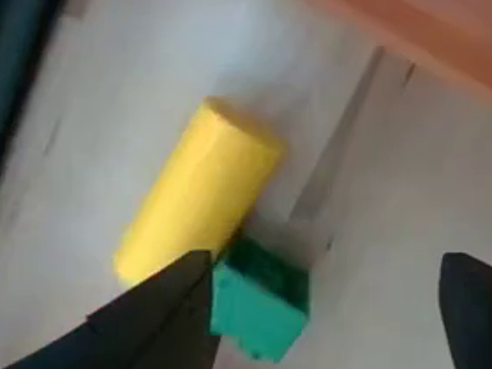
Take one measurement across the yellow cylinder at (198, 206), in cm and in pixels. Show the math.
Real span ≈ 2.8 cm
Opposite edges: (156, 181), (237, 229)
Apparent span = sqrt((237 - 156)^2 + (229 - 181)^2) = 94 px
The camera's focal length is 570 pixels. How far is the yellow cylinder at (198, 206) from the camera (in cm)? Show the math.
Distance from the camera = focal length * real span / apparent span = 570 * 2.8 / 94 = 17.0 cm
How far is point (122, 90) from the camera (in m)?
0.19
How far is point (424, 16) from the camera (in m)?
0.17
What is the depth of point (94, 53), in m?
0.19
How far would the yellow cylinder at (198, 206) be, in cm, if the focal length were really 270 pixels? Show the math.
Distance from the camera = focal length * real span / apparent span = 270 * 2.8 / 94 = 8.0 cm
